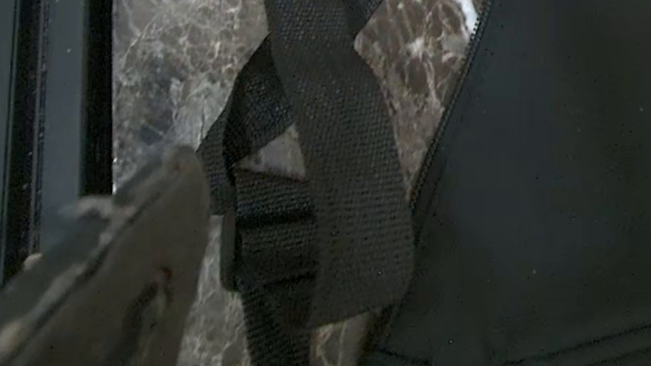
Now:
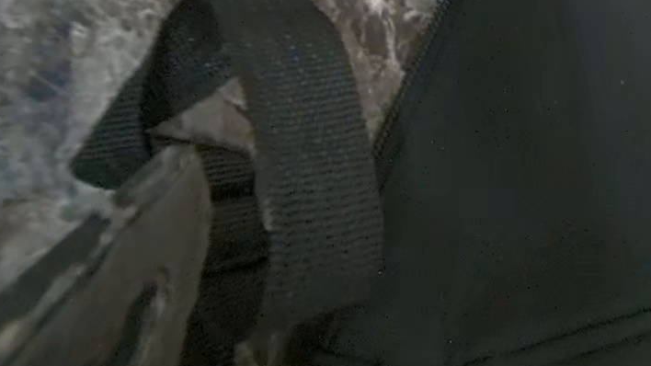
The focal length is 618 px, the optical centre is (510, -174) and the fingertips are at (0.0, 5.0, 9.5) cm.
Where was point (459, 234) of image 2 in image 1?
[494, 249]
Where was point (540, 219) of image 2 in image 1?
[569, 235]
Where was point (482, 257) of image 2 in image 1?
[516, 270]
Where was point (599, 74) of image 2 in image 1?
[619, 101]
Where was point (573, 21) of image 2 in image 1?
[591, 54]
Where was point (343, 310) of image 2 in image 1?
[392, 313]
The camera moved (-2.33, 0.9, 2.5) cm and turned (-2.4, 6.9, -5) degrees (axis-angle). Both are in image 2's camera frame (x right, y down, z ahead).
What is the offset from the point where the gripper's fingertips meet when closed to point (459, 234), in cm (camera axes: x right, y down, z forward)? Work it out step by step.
In image 1: (494, 249)
Lens distortion: small
With the camera's turn undone = (494, 249) rotated by (2.4, -6.9, 5) degrees = (385, 211)
Parallax in x = 385 - 459 = -74 px
Pixels from centre = 385 - 510 = -125 px
Depth = (focal length · move right - pixels from centre · move ahead) / parallax = (618 · (-2.33) - (-125) · 2.5) / (-74) = (-1439.94 - (-312.5)) / (-74) = -1127.44 / (-74) = 15.2 cm
Right of the camera ≈ -1.3 cm
Down from the camera ≈ 9.4 cm
From the fingertips = (right, down, depth) - fingertips = (-1.3, 9.4, 15.2) - (0.0, 5.0, 9.5) = (-1.3, 4.4, 5.7) cm
Between the fingers? no
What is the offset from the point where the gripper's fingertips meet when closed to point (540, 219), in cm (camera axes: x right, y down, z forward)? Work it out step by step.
In image 1: (569, 235)
Lens distortion: small
With the camera's turn undone = (569, 235) rotated by (2.4, -6.9, 5) degrees = (460, 199)
Parallax in x = 460 - 540 = -80 px
Pixels from centre = 460 - 510 = -50 px
Depth = (focal length · move right - pixels from centre · move ahead) / parallax = (618 · (-2.33) - (-50) · 2.5) / (-80) = (-1439.94 - (-125)) / (-80) = -1314.94 / (-80) = 16.4 cm
Right of the camera ≈ 0.8 cm
Down from the camera ≈ 9.7 cm
From the fingertips = (right, down, depth) - fingertips = (0.8, 9.7, 16.4) - (0.0, 5.0, 9.5) = (0.8, 4.7, 6.9) cm
Between the fingers? no
